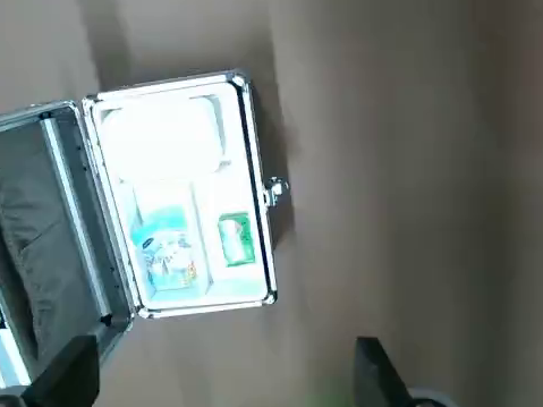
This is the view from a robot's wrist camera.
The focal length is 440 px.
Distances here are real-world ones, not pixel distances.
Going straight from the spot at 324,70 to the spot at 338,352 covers 0.41 meters.
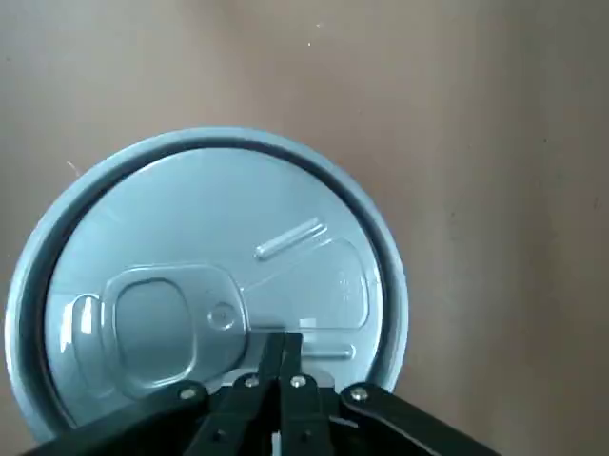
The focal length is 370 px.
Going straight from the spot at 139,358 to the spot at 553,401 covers 0.45 meters.
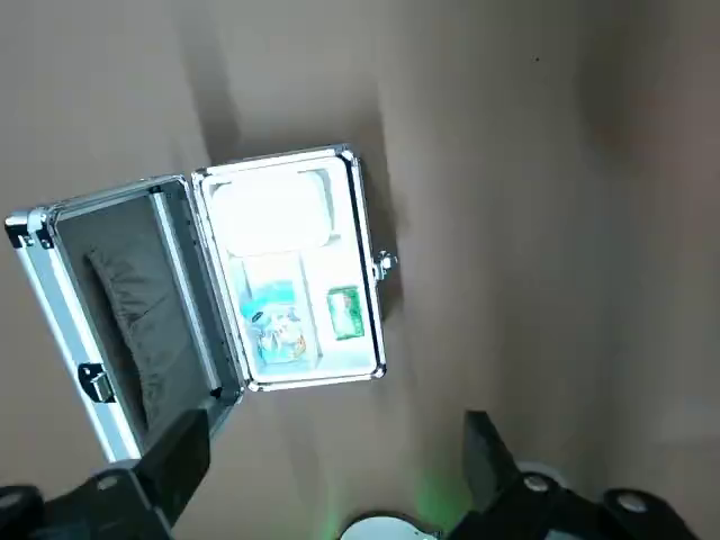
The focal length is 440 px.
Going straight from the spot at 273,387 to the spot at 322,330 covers 0.09 meters.
